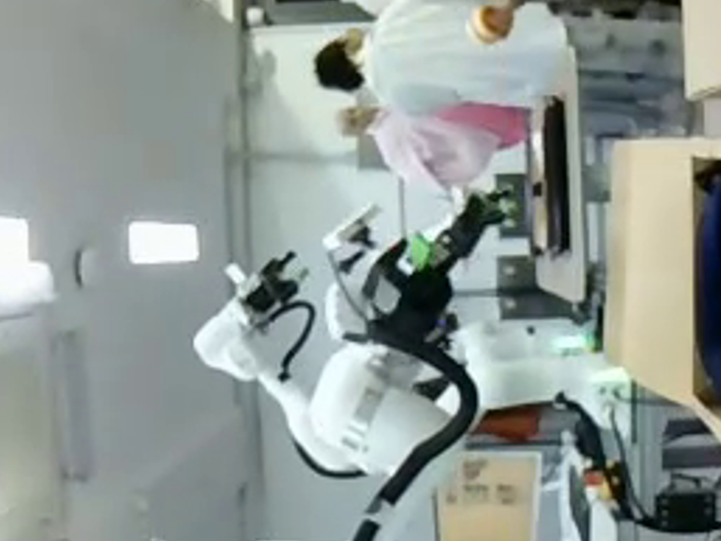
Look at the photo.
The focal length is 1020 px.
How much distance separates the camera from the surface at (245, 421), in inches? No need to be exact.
225 inches

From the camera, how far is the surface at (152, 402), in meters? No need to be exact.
4.48 meters

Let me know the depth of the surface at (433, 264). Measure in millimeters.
1143 millimeters

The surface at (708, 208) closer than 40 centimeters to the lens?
No

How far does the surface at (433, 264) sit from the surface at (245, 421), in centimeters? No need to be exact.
472 centimeters

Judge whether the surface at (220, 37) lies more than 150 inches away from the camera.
Yes

